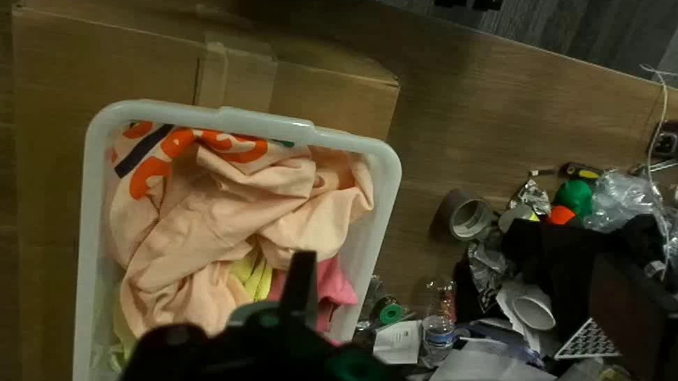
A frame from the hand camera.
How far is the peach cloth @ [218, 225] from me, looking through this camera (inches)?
18.5 inches.

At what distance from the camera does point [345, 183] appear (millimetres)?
Somewhere near 496 millimetres.

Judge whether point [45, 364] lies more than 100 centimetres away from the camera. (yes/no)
No.

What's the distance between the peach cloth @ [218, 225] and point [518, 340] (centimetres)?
About 80.8 centimetres, straight-line.

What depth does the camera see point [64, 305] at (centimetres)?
The camera is 56.0 centimetres from point [64, 305].

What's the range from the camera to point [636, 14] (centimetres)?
That's 168.7 centimetres.

